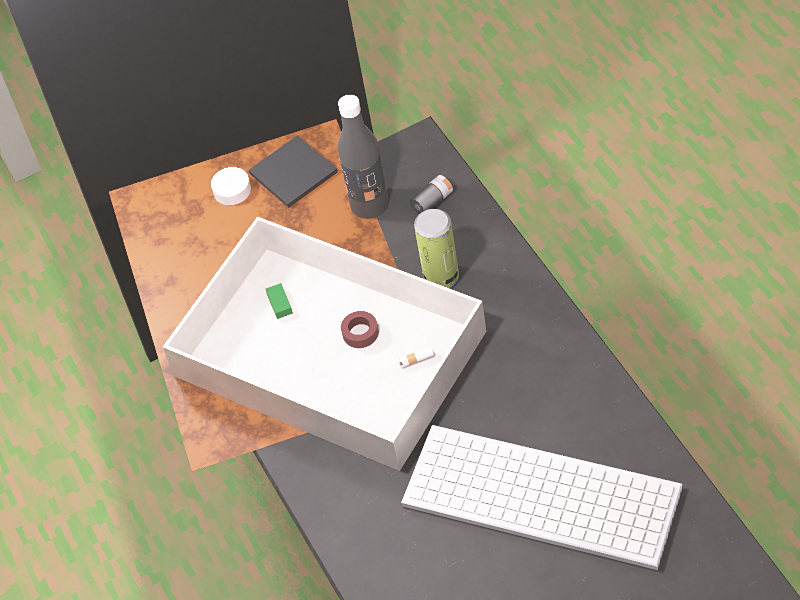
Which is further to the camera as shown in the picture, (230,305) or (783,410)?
(783,410)

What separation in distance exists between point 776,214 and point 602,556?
1.329 m

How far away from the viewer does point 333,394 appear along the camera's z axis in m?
2.721

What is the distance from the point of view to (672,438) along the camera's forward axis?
261.5 centimetres

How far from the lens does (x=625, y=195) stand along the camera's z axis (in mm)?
3732

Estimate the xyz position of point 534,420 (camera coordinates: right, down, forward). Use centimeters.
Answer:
(18.8, 16.8, 265.9)

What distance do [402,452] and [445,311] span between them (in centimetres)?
24.9

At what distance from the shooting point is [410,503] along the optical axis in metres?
2.588

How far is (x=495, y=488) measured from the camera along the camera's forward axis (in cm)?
258.2

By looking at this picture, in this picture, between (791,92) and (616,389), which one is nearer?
(616,389)

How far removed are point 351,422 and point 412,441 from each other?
96mm

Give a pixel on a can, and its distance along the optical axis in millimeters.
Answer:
(437, 247), 2726 millimeters

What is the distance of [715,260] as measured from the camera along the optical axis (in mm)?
3613

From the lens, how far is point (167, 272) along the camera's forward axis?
2894 mm

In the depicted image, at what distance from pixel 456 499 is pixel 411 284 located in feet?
1.136

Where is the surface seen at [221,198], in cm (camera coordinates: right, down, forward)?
(-27.7, -15.7, 294.9)

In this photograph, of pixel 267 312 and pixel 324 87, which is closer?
pixel 267 312

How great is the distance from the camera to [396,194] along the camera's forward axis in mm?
2932
